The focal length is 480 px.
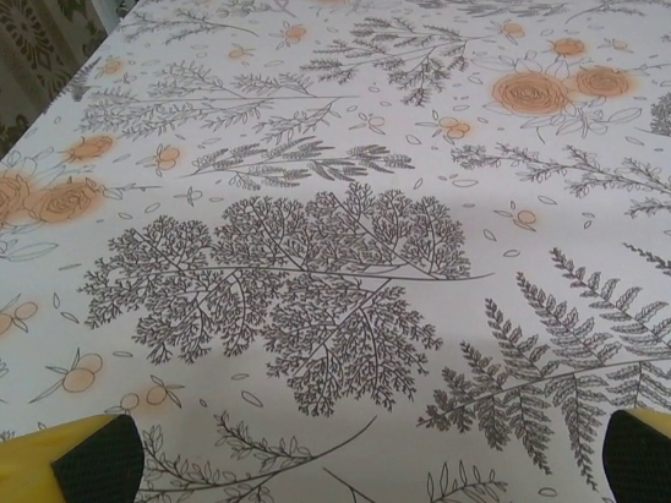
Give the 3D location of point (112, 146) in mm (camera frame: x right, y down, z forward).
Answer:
(-118, -56, 260)

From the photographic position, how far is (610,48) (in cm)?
27.3

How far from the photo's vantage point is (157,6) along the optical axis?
1.203 feet

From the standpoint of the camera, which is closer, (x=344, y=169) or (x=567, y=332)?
(x=567, y=332)

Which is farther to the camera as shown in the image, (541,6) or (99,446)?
(541,6)

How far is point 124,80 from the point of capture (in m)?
0.302

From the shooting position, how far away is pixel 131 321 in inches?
7.34

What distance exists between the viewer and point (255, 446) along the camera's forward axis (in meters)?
0.150

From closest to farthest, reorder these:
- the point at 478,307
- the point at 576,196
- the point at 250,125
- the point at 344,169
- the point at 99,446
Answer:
the point at 99,446 < the point at 478,307 < the point at 576,196 < the point at 344,169 < the point at 250,125

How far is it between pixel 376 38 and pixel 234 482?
26.7 centimetres

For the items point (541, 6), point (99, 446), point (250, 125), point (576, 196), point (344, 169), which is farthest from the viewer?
point (541, 6)

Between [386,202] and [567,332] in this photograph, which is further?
[386,202]

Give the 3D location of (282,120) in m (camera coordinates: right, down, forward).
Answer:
(-0.028, -0.070, 0.258)

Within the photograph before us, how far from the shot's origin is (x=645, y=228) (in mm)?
187

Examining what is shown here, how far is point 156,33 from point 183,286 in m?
0.229

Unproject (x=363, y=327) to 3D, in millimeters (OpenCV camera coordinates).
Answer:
(10, 28, 173)

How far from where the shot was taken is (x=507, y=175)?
215 millimetres

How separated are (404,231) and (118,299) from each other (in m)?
0.119

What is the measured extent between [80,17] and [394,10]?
0.267m

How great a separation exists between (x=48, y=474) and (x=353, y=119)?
215mm

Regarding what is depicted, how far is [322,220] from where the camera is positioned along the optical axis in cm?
20.9

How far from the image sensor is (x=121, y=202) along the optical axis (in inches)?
9.06

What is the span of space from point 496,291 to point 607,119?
0.126 meters
